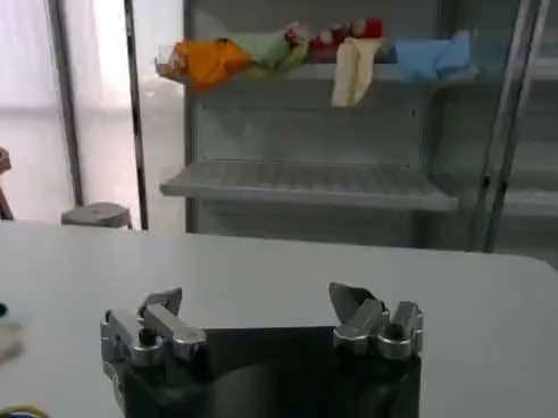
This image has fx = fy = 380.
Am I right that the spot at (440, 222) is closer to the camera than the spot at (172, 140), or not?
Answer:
yes
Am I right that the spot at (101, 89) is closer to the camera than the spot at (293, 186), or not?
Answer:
no
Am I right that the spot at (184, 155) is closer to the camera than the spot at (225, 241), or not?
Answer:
no
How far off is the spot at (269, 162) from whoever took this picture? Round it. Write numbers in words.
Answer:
one hundred fifty-one centimetres
